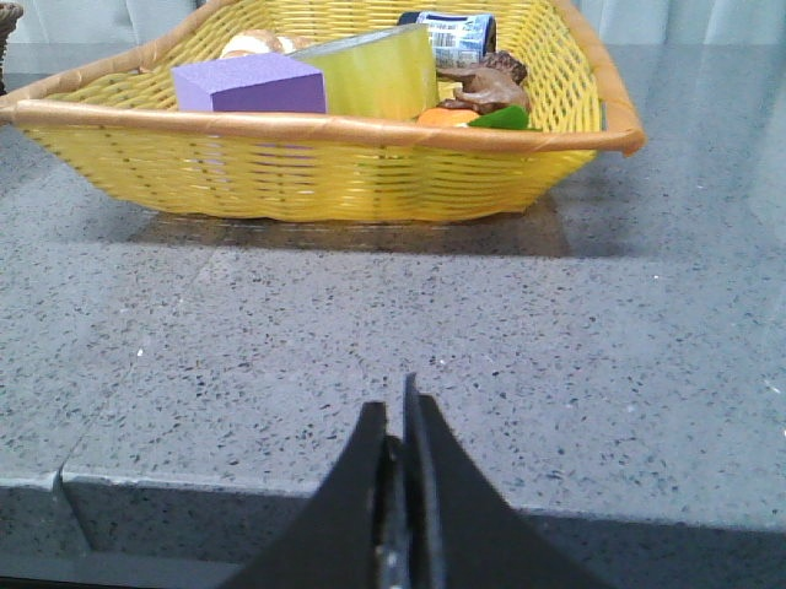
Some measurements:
Were the wrist camera rolled upside down about its lens axis, would the tape show up to the left or right of the purple block located at (247, 86)?
Left
In the camera view, does sliding the tape away from the purple block located at (247, 86) mean moving it right or left?
Right
